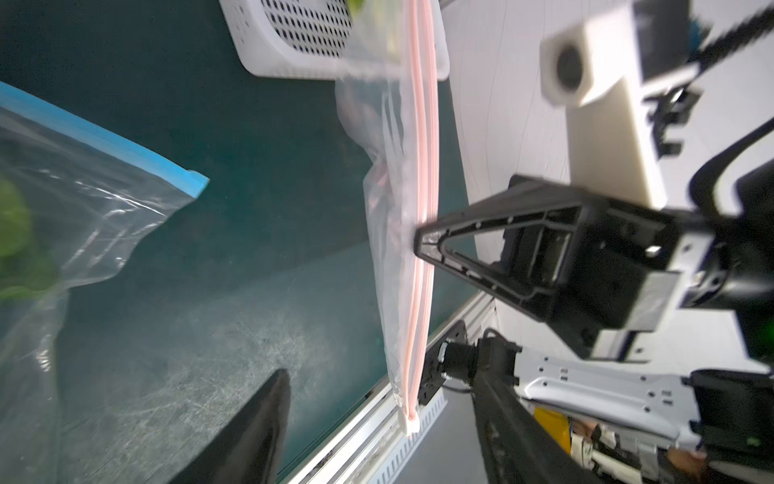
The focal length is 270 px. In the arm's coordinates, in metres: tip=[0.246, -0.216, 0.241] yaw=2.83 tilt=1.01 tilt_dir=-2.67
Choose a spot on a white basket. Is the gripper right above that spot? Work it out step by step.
White basket: at (299, 31)
Going straight down, the gripper lands at: (193, 325)
Offset right in the picture ≈ 0.079 m
Offset up in the picture ≈ 0.338 m
Picture right, in the arm's axes = (cos(yaw), sin(yaw)) = (cos(2.83), sin(2.83)) = (-0.952, 0.307)
Picture up, in the arm's axes = (-sin(yaw), cos(yaw)) = (-0.307, -0.952)
Move = offset right × picture right + offset up × picture up = 0.079 × (-0.952, 0.307) + 0.338 × (-0.307, -0.952) = (-0.179, -0.298) m
Target = tip + move = (0.246, -0.216) + (-0.179, -0.298) = (0.067, -0.514) m
Length of the move = √((-0.179)² + (-0.298)²) = 0.348 m
Lined up (within 0.02 m)? 0.348 ≥ 0.02, so no
